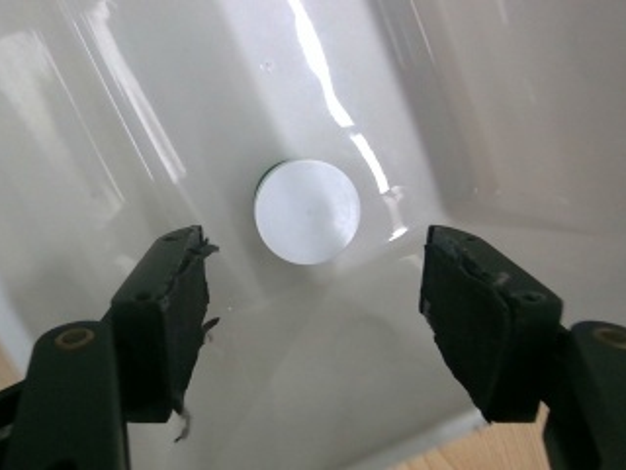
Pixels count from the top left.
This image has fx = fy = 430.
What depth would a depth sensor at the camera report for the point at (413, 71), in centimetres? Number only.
20.8
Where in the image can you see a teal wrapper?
teal wrapper not found
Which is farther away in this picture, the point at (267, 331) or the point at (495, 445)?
point at (495, 445)
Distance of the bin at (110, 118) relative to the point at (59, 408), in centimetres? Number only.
17.3
